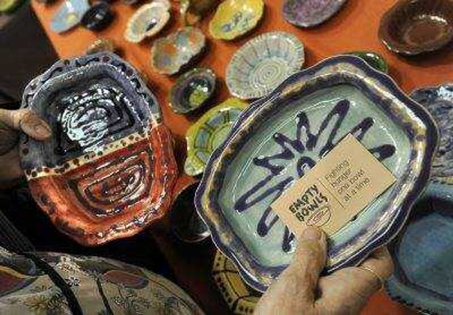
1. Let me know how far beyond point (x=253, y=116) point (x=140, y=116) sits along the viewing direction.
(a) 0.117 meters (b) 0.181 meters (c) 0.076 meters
b
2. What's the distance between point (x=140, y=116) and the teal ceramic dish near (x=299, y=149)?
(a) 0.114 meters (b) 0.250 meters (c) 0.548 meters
b
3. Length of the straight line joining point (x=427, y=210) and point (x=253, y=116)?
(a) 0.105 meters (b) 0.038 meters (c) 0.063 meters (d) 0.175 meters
d
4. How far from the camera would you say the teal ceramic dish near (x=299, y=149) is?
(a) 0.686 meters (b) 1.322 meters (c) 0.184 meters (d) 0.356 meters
a
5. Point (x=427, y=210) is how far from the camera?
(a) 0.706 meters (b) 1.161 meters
a
